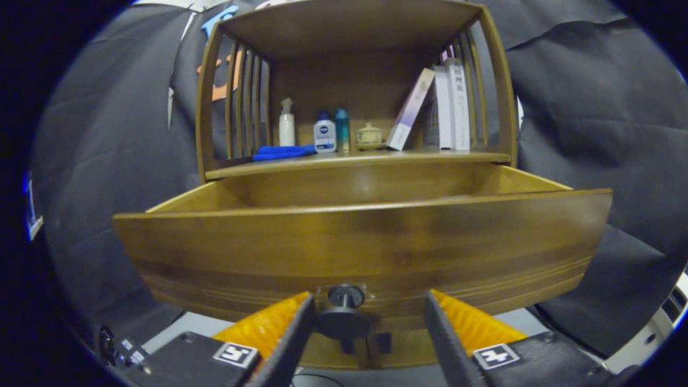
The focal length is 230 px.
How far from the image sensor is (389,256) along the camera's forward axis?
135mm

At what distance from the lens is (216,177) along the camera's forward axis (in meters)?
0.37

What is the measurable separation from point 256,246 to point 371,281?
0.08 m

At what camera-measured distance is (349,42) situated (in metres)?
0.52

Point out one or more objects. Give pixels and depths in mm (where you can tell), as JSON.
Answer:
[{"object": "small round dark knob", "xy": [345, 309]}, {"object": "small white bottle", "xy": [324, 132], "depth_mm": 623}, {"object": "drawer", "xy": [363, 243], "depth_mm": 134}, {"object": "cabinet", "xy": [355, 84], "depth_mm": 625}, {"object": "white spray bottle", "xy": [287, 124], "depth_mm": 623}, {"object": "small pale jar", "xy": [369, 136], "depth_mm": 586}]

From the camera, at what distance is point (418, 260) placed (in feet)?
0.44

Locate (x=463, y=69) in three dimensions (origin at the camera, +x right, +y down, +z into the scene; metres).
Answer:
(0.266, -0.342, 0.419)

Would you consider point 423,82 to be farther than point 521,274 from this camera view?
Yes

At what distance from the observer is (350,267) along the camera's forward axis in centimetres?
13.9

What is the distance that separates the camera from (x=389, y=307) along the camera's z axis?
145mm

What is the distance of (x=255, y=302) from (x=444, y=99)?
1.815ft

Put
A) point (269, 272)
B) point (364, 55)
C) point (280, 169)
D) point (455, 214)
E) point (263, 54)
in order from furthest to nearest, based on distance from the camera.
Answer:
point (364, 55)
point (263, 54)
point (280, 169)
point (269, 272)
point (455, 214)

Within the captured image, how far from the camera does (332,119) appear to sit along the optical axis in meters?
0.65

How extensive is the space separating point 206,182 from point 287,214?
322mm

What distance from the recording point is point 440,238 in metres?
0.13

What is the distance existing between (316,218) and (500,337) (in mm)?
120

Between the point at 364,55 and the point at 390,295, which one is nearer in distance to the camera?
the point at 390,295

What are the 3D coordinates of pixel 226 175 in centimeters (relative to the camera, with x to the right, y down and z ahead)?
(-20.1, -3.8, 35.9)
